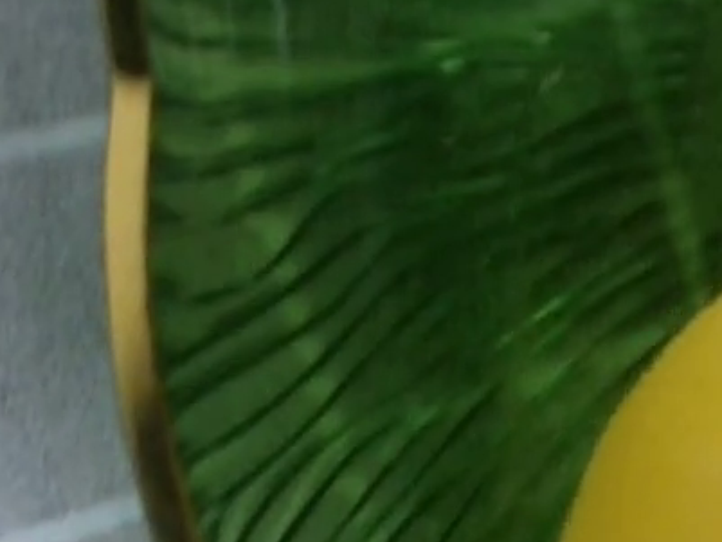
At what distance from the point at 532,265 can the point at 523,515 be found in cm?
2.9

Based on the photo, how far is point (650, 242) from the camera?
192 millimetres

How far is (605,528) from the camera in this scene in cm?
11.0

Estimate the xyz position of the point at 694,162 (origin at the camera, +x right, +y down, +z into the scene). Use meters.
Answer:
(0.040, -0.013, 0.195)

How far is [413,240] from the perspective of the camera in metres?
0.182

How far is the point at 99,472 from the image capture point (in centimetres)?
17.0

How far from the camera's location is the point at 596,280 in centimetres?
18.9

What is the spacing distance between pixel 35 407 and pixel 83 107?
3.3cm

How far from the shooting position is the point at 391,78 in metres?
0.183

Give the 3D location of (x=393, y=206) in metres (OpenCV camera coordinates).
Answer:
(0.004, -0.007, 0.182)

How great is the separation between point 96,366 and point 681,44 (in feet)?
0.263

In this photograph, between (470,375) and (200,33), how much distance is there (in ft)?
0.162

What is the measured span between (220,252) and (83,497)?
0.030 meters

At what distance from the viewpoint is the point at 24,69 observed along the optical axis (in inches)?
6.86

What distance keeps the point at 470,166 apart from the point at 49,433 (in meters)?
0.056

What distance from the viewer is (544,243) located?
18.8 cm

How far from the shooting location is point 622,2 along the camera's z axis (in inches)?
7.70

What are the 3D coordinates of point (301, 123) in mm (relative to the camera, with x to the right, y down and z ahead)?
(-6, -16, 176)
